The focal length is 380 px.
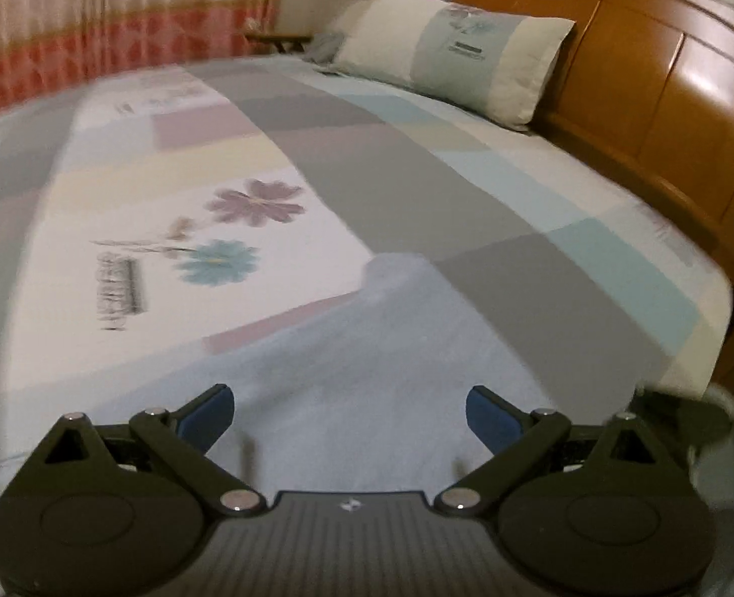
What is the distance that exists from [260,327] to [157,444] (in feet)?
0.55

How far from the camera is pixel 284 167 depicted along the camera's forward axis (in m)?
0.41

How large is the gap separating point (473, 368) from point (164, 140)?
0.47 metres

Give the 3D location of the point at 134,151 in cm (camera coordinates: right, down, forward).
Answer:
(-29.8, -19.1, 39.2)

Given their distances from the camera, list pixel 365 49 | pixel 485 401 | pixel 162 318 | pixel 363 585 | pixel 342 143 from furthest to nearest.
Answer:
pixel 365 49 > pixel 342 143 > pixel 162 318 > pixel 485 401 > pixel 363 585

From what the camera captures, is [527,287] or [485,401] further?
[527,287]

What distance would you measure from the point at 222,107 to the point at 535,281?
54.0 centimetres

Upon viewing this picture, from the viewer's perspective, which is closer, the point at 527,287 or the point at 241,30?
the point at 527,287

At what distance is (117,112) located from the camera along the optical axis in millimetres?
499

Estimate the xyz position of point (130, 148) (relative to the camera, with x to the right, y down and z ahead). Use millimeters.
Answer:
(-311, -200, 398)

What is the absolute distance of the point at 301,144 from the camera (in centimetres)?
46.1

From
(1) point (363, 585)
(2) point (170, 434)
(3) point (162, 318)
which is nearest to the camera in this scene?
(1) point (363, 585)

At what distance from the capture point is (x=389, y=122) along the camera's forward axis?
1.909ft

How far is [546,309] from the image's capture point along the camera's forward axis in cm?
30.5

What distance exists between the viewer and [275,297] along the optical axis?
0.869 ft

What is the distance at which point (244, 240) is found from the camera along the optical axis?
0.31 m

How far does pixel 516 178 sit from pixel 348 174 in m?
0.27

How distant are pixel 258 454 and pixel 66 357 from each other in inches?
5.96

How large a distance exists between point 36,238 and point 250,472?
31.4 centimetres

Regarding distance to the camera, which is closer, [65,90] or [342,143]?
[342,143]

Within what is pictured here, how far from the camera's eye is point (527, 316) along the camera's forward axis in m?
0.29

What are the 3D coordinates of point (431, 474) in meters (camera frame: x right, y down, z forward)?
(0.033, 0.089, 0.173)

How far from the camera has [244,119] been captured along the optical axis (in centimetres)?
50.5
